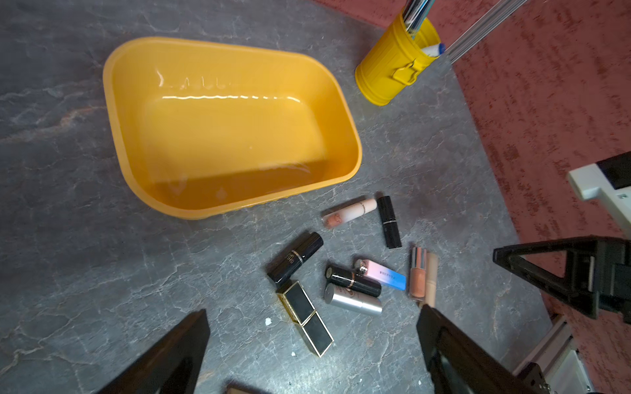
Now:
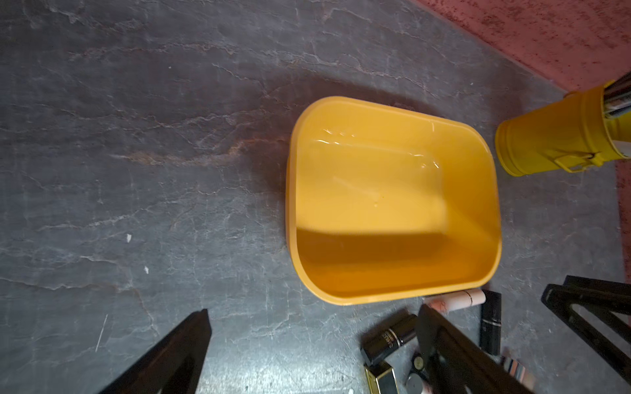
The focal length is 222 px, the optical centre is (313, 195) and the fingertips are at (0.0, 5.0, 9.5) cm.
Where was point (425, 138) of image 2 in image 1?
[275, 76]
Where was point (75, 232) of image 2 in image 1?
out of view
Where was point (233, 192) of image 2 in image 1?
[75, 162]
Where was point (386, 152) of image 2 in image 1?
[249, 99]
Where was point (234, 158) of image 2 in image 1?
[68, 128]
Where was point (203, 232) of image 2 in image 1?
[42, 208]
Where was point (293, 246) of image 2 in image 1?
[133, 183]
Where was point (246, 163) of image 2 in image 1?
[86, 132]
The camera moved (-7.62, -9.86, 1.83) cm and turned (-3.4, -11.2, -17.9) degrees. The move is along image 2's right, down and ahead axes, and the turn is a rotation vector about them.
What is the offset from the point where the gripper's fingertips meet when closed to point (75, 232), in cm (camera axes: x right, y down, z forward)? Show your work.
In image 1: out of view, so can't triangulate
Depth ≈ 17.5 cm
Right of the camera = (x - centre x) * depth / focal length = (75 - 313) * 17.5 / 222 = -18.8 cm
Down from the camera = (y - centre y) * depth / focal length = (232 - 195) * 17.5 / 222 = 2.9 cm
From the fingertips = (right, down, depth) - fingertips = (-18.8, 2.9, 17.5) - (0.0, 5.0, 9.5) = (-18.8, -2.1, 8.0) cm
Between the fingers? no
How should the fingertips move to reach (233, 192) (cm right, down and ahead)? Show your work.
In image 1: (75, 162)
Lens distortion: small
With the camera's turn undone = (75, 162) rotated by (3.4, 11.2, 17.9) degrees = (169, 99)
Disparity in y = 99 - 192 = -93 px
Pixels from centre = 99 - 195 = -96 px
Depth = (focal length * move down - pixels from centre * move ahead) / disparity = (222 * (-9.86) - (-96) * 1.83) / (-93) = (-2188.92 - (-175.68)) / (-93) = -2013.24 / (-93) = 21.6 cm
Right of the camera = (x - centre x) * depth / focal length = (233 - 313) * 21.6 / 222 = -7.8 cm
Down from the camera = (y - centre y) * depth / focal length = (192 - 195) * 21.6 / 222 = -0.3 cm
From the fingertips = (right, down, depth) - fingertips = (-7.8, -0.3, 21.6) - (0.0, 5.0, 9.5) = (-7.8, -5.3, 12.1) cm
Between the fingers? no
